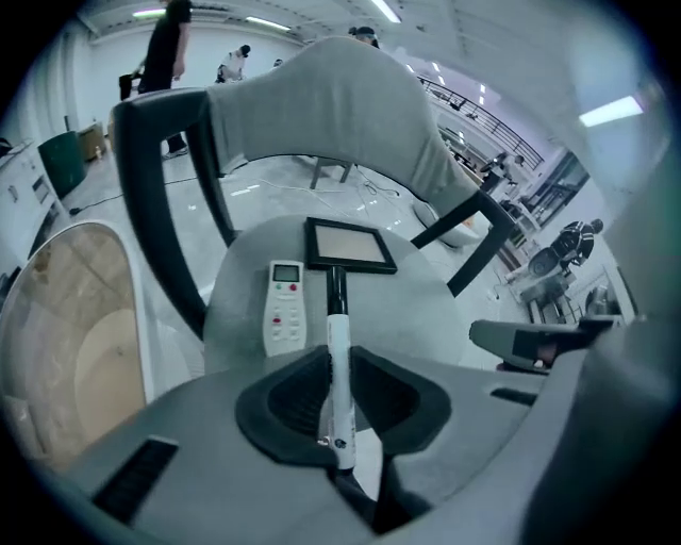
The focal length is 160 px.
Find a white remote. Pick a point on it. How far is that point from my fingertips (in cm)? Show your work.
Where the fingertips would meet: at (349, 343), depth ~ 11.0 cm
White remote: at (284, 324), depth ~ 14.7 cm
Ahead = object depth - fingertip depth = 14.7 - 11.0 = 3.7 cm
Right of the fingertips ~ -6.0 cm
Down from the fingertips ~ 0.0 cm
Distance = sqrt(ahead**2 + right**2 + down**2) = sqrt(3.7**2 + (-6.0)**2 + 0.0**2) = 7.0 cm
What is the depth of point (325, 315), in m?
0.191
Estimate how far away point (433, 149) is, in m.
0.287
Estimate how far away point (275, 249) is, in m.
0.233
